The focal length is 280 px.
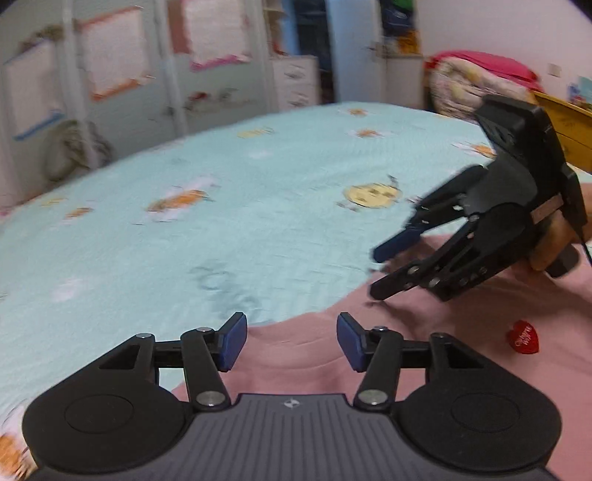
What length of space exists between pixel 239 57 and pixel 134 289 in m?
1.964

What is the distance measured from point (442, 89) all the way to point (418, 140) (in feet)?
3.330

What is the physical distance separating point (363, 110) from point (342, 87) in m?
2.108

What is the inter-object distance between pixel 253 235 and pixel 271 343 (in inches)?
6.90

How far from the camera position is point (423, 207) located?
0.709 ft

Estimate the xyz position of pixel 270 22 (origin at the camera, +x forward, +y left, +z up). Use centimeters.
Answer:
(167.0, 16.7, 186.5)

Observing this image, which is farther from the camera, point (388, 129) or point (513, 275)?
point (388, 129)

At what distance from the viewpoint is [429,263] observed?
0.170m

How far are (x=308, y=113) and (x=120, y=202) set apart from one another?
0.833 m

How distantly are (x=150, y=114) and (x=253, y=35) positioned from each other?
94.4 cm

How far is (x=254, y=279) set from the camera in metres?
0.280

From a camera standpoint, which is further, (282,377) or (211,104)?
(211,104)

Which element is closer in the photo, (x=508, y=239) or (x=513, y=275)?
(x=508, y=239)

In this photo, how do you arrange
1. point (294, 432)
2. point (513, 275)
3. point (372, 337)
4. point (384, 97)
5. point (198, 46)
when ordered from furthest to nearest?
point (384, 97)
point (198, 46)
point (513, 275)
point (372, 337)
point (294, 432)

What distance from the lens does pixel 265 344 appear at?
205mm

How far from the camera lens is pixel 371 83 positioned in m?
2.168

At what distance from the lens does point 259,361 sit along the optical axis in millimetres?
193

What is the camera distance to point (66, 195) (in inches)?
26.69

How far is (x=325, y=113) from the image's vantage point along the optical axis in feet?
3.349

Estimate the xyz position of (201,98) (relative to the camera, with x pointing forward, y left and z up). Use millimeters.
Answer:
(1660, 632, 1076)

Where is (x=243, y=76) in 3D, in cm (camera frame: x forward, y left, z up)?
(170.0, 34.6, 128.0)

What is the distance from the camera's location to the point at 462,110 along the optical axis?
1.181 meters

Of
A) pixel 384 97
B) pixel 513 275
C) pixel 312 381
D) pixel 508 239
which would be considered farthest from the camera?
pixel 384 97
